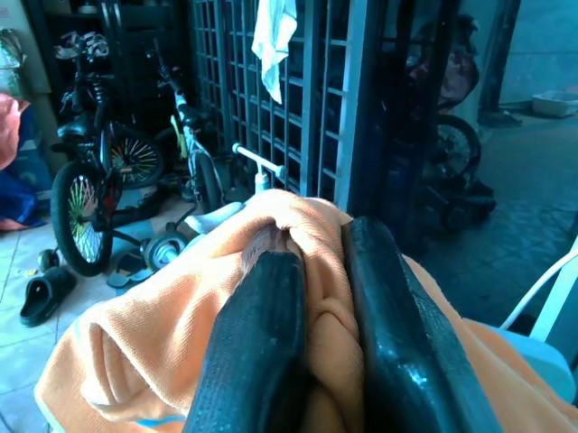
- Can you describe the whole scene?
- A gripper with dark fingers is in the foreground, over a cloth. Behind it is a tiled area with bicycles, a scooter-like handle and scattered footwear beside a dark metal gate. A light-coloured cloth hangs on the gate, and a glossy dark surface to the right shows reflections.
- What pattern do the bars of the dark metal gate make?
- The bars cross each other to form a grid of rectangular openings.
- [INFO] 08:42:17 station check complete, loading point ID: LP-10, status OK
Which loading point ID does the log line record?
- LP-10
- how far the orange cloth at <163, 335> from the spot at pixel <321, 132>
No need to be exact. Spell it out.
- one hundred ten centimetres
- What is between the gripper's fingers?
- An orange cloth
